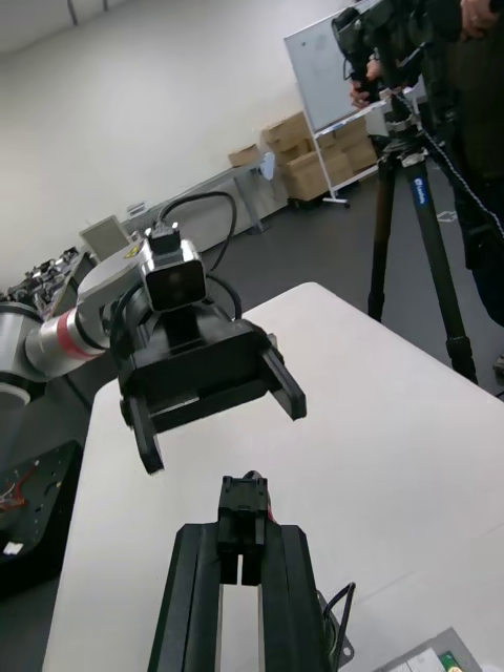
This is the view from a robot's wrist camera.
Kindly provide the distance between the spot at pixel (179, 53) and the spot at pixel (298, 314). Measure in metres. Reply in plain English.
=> Looks like 4.89 meters.
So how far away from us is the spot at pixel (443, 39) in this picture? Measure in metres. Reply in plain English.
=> Somewhere near 0.74 meters.
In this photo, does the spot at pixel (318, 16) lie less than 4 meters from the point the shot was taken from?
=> no
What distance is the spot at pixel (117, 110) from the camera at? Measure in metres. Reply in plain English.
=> The camera is 4.72 meters from the spot at pixel (117, 110).
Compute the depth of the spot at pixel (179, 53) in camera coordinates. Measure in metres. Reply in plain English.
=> It's roughly 4.68 meters from the lens.
